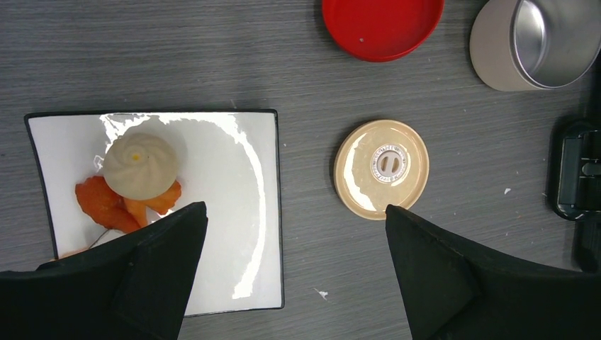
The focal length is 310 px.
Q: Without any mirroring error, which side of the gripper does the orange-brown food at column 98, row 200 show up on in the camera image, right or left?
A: Left.
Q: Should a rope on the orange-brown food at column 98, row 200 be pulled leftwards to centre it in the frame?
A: No.
